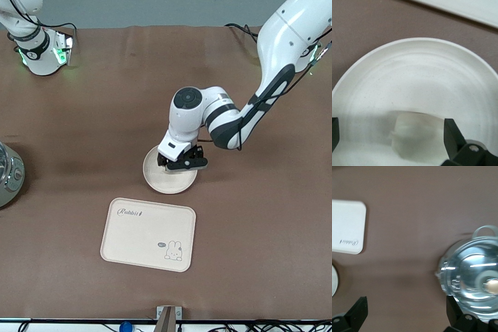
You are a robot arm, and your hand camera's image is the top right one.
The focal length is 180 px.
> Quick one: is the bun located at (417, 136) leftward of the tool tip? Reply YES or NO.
NO
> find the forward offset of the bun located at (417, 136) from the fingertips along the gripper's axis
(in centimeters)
2.4 centimeters
